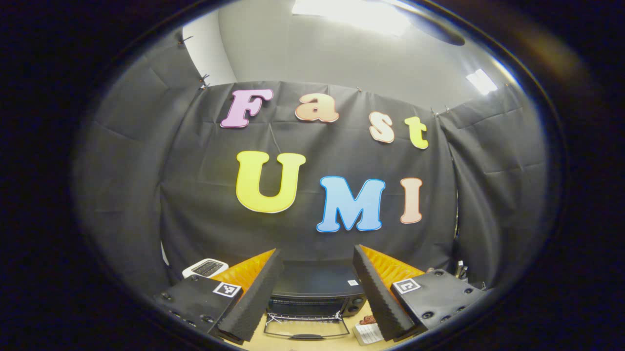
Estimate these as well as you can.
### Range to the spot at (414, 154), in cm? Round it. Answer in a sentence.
It's 87 cm away.

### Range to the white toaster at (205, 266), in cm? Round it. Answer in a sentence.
It's 42 cm away.

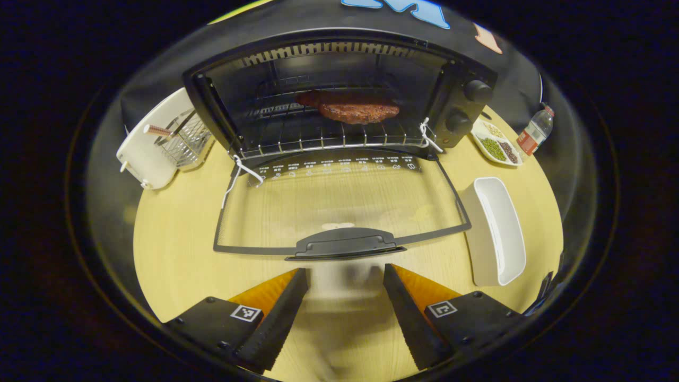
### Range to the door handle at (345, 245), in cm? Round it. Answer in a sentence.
It's 15 cm away.

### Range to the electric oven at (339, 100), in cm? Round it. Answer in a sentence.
It's 17 cm away.

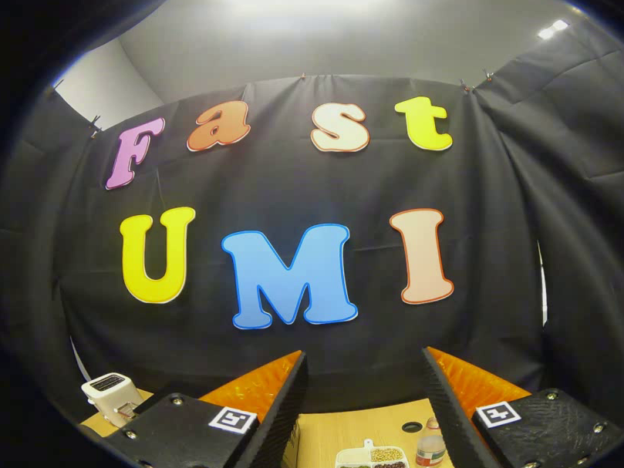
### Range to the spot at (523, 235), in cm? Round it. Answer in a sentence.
It's 53 cm away.

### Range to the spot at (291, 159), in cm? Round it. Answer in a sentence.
It's 69 cm away.

